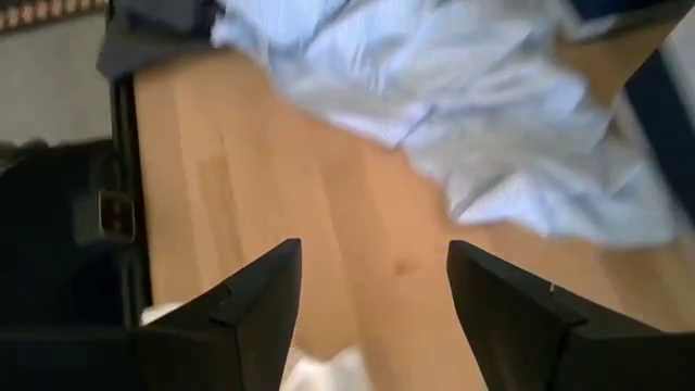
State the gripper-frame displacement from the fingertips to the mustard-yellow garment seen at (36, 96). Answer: This image doesn't seem to have a mustard-yellow garment in it.
Find a white garment. Give the pixel, then the depth in cm. Answer: (316, 374), 31.4 centimetres
